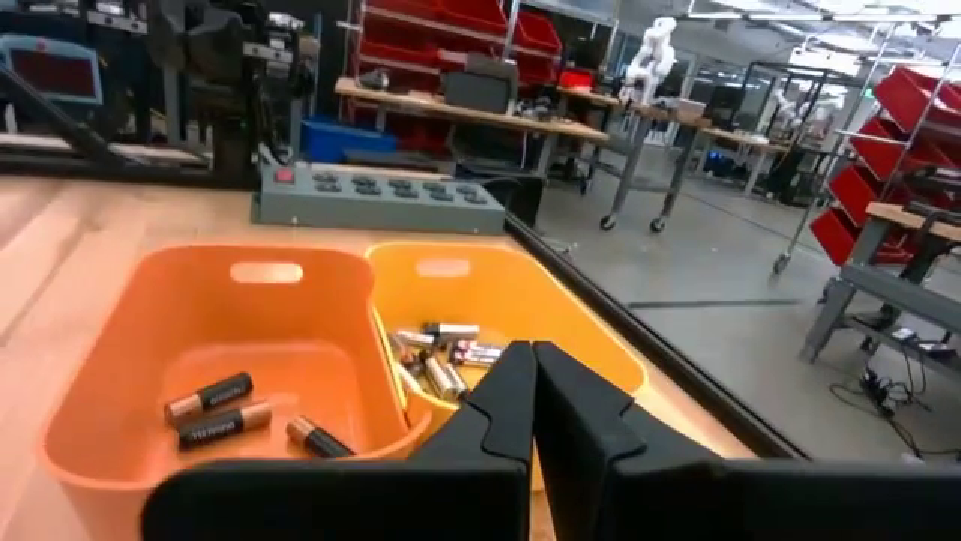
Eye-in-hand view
The physical length of the grey power strip at pixel [308, 197] comes to roughly twelve inches.
The camera sees the orange bin at pixel [228, 308] at a depth of thirteen inches.
A straight line from the grey power strip at pixel [308, 197] to the orange bin at pixel [228, 308] would be ten inches long.
Along the camera's viewing axis, the grey power strip at pixel [308, 197] is twenty-three inches out.
